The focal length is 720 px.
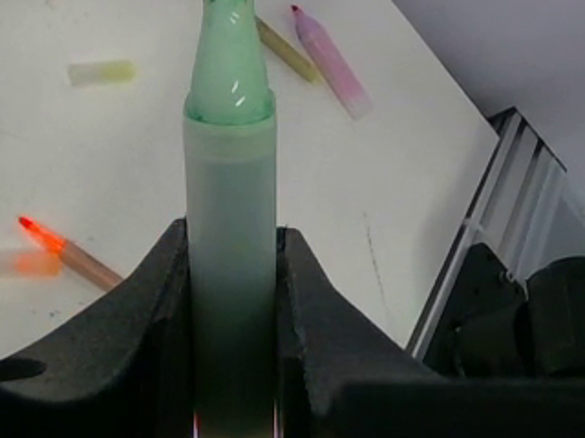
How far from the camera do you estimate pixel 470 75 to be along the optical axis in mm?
728

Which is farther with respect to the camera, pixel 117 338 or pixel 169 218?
pixel 169 218

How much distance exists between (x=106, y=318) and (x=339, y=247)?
424mm

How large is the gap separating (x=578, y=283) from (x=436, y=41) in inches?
13.49

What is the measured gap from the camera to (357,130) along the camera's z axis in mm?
569

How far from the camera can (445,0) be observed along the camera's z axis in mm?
685

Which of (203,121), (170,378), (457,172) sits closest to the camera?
(170,378)

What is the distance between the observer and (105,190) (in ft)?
1.336

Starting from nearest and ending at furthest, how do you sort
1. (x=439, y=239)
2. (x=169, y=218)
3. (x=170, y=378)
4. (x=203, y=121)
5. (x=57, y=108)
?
(x=170, y=378) < (x=203, y=121) < (x=57, y=108) < (x=169, y=218) < (x=439, y=239)

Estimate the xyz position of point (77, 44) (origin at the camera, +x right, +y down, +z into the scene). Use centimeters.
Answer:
(-13.0, -10.6, 42.3)

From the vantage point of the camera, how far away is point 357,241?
530 millimetres

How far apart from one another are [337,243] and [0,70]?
253 mm

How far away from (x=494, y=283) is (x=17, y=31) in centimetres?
41.6

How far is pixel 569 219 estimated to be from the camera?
74.0 cm

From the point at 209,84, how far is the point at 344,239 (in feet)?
1.395

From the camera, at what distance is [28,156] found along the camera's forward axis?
0.383 meters

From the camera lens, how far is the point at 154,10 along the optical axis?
1.541 feet

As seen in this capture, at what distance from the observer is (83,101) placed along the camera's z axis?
0.415 metres

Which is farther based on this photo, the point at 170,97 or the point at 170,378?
the point at 170,97

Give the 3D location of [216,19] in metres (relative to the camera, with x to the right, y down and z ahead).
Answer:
(-0.011, -0.029, 0.101)

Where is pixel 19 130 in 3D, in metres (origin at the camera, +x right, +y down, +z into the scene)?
(-0.149, -0.048, 0.383)

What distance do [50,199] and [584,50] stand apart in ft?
1.669
